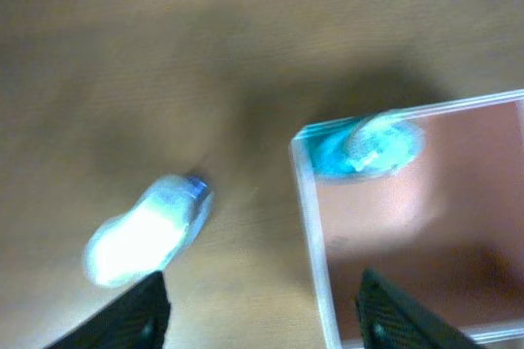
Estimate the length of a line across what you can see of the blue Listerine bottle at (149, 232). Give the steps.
True size ~ 17.7 cm
Endpoints: (90, 280), (208, 186)
Apparent size = sqrt((208 - 90)**2 + (280 - 186)**2) = 151 px
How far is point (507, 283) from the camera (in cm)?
31.1
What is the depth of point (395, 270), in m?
0.34
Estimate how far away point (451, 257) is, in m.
0.34
